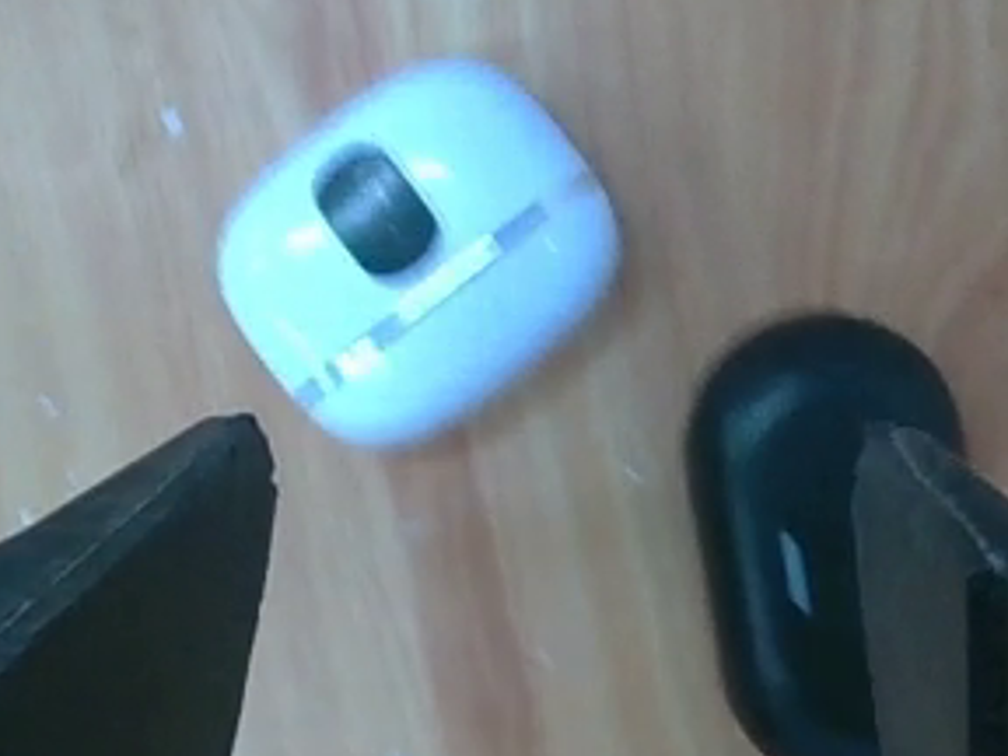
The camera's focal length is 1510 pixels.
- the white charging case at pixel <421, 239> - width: 0.053 metres.
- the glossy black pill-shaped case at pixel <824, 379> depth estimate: 0.204 metres.
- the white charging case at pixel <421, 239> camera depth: 0.205 metres.
